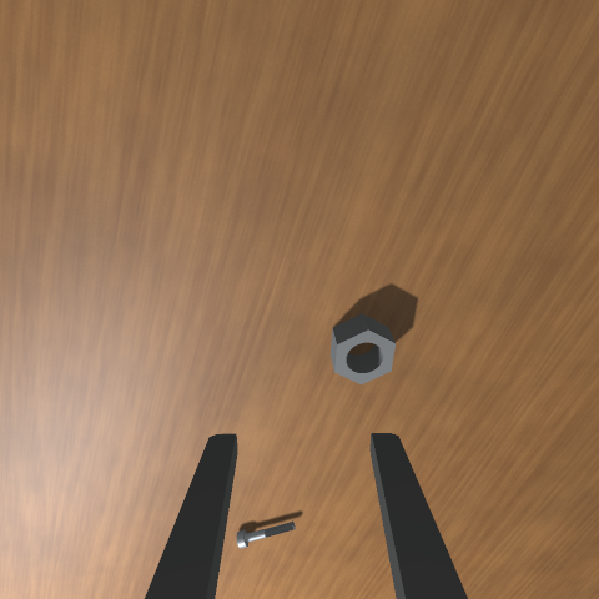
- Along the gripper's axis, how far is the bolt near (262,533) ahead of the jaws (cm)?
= 14.3
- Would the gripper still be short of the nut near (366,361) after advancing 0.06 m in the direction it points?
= yes
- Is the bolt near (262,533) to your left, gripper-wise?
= yes
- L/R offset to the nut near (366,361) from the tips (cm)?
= right 3.8
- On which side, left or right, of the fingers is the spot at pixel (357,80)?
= right
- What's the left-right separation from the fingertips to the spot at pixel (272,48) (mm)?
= left 13
